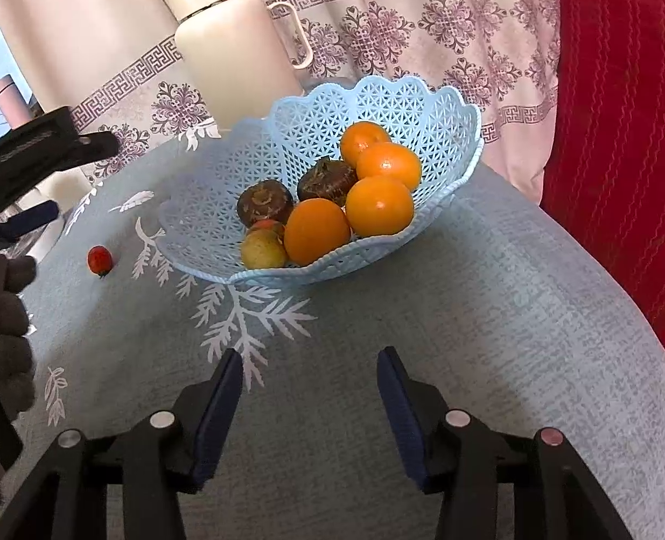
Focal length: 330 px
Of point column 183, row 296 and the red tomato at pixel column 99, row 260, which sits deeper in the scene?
The red tomato at pixel column 99, row 260, I'd say.

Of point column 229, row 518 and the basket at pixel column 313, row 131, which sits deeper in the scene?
The basket at pixel column 313, row 131, I'd say.

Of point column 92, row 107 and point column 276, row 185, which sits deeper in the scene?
Point column 92, row 107, I'd say.

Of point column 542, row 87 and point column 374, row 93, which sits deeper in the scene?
Point column 542, row 87, I'd say.

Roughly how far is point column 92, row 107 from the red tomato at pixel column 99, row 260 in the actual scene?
0.432 metres or so.

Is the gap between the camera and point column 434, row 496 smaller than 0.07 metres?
No

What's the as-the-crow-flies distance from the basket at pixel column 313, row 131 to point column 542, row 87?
My estimate is 0.782 metres.

